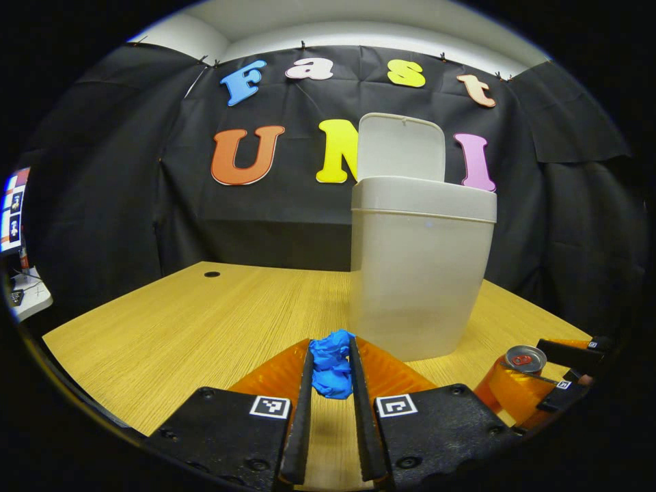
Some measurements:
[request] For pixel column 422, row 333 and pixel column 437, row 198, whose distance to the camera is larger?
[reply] pixel column 422, row 333
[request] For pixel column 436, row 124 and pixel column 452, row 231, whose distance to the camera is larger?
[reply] pixel column 436, row 124
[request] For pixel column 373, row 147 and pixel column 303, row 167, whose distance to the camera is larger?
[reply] pixel column 303, row 167
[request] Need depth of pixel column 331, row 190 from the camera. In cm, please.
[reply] around 72.6 centimetres
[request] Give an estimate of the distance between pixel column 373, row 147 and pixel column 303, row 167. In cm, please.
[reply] around 40.0 centimetres
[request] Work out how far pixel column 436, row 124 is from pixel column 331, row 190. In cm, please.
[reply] around 55.8 centimetres
